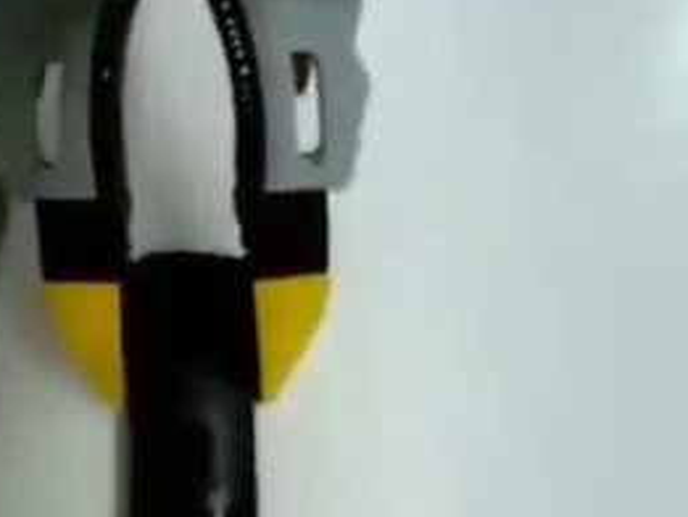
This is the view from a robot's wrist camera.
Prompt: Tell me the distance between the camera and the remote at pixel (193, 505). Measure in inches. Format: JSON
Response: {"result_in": 6.0}

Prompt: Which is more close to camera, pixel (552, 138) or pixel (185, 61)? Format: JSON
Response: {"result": "pixel (185, 61)"}

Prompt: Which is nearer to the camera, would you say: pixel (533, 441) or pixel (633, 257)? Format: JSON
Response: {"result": "pixel (533, 441)"}

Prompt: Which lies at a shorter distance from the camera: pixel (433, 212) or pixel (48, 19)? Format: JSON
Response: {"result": "pixel (48, 19)"}

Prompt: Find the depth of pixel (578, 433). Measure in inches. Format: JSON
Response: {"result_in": 8.9}

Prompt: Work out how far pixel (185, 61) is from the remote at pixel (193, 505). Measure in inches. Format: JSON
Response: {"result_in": 7.7}

